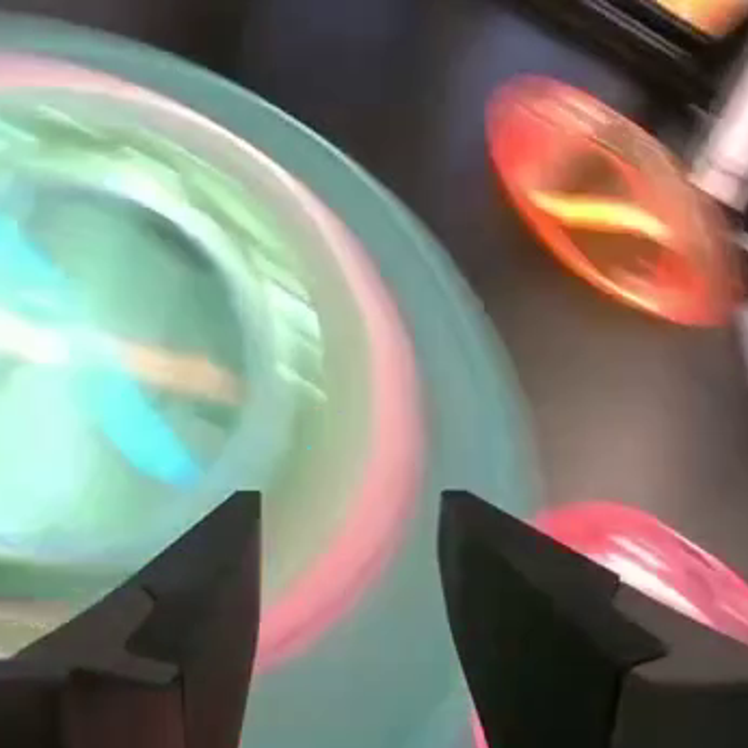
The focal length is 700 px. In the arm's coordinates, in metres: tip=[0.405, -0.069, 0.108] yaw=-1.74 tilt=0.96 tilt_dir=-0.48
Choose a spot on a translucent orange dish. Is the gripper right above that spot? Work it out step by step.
Translucent orange dish: pixel (619, 217)
Going straight down, the gripper lands at: (164, 648)
Offset right in the image ≈ 0.242 m
Offset up in the image ≈ 0.256 m
Image right, in the arm's axes = (cos(yaw), sin(yaw)) = (cos(-1.74), sin(-1.74)) = (-0.168, -0.986)
Image up, in the arm's axes = (-sin(yaw), cos(yaw)) = (0.986, -0.168)
Move = offset right × image right + offset up × image up = 0.242 × (-0.168, -0.986) + 0.256 × (0.986, -0.168) = (0.212, -0.282) m
New position = tip + move = (0.405, -0.069) + (0.212, -0.282) = (0.617, -0.351) m
Distance to move = √(0.212² + (-0.282)²) = 0.353 m
Lined up (within 0.02 m)? 0.353 ≥ 0.02, so no
